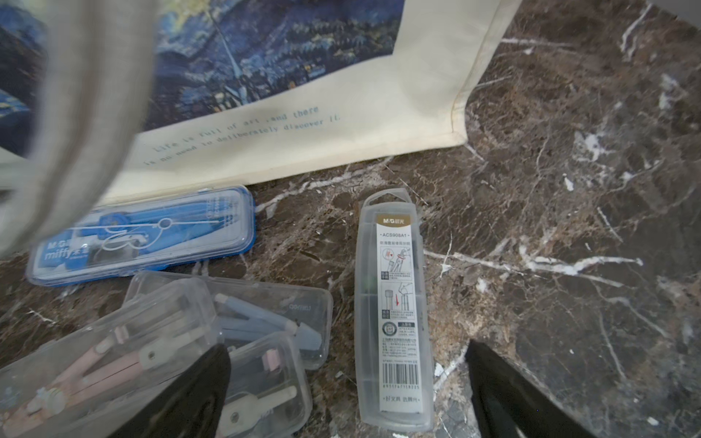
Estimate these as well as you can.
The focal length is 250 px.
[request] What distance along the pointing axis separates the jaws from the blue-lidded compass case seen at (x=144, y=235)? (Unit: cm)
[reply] 9.3 centimetres.
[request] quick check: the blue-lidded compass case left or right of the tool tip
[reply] Left.
